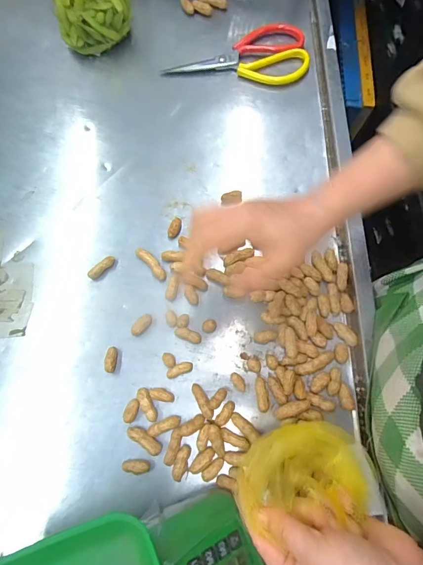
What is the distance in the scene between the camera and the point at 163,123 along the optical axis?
0.55m

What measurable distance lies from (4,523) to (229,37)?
74.3 cm

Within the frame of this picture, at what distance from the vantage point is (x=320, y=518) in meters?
0.26

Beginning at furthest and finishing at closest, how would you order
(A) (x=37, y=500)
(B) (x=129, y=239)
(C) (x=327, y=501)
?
1. (B) (x=129, y=239)
2. (A) (x=37, y=500)
3. (C) (x=327, y=501)

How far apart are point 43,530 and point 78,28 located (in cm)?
66.9

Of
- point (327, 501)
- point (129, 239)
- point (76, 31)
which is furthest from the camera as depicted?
point (76, 31)

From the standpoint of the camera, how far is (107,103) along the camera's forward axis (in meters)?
0.56

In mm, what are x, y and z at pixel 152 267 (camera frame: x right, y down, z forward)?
(-75, -19, 460)

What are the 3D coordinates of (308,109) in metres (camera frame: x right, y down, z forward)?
(0.145, -0.258, 0.536)

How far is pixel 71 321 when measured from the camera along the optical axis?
455 mm

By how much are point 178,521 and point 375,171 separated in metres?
0.36

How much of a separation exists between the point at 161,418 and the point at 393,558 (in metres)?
0.26

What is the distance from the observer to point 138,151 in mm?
531

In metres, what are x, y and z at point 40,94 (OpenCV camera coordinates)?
(-0.274, -0.300, 0.572)

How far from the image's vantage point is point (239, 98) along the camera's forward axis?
21.64 inches

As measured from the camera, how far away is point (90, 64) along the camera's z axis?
587 millimetres

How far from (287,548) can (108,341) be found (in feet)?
0.95

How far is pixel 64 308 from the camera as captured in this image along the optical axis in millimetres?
461

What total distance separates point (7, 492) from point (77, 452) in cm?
8.3

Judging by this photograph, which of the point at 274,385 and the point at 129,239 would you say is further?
the point at 129,239

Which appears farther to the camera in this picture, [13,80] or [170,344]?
[13,80]

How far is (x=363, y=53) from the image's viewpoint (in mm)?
868

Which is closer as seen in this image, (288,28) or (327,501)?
(327,501)
